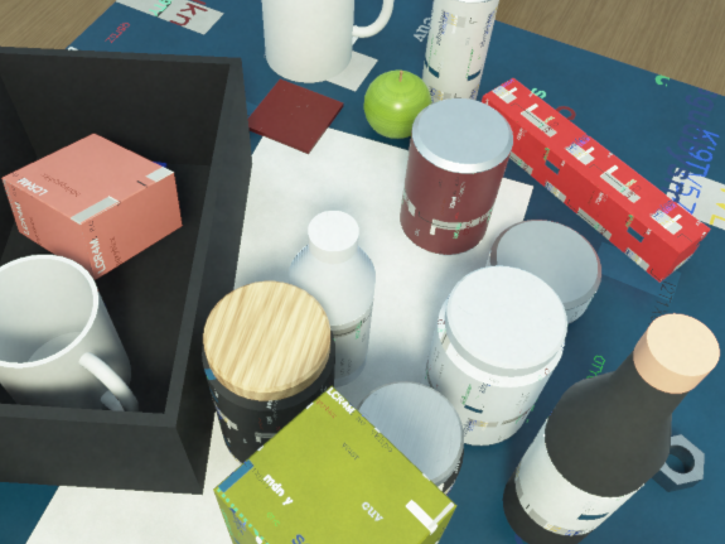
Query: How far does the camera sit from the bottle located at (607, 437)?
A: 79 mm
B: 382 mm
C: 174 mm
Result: B
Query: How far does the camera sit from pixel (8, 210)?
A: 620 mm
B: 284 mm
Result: A
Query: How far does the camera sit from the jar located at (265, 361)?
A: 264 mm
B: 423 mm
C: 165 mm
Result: B
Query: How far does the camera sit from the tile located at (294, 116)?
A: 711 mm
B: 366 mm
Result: A
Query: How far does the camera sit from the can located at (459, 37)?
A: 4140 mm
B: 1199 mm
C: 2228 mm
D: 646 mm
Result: D
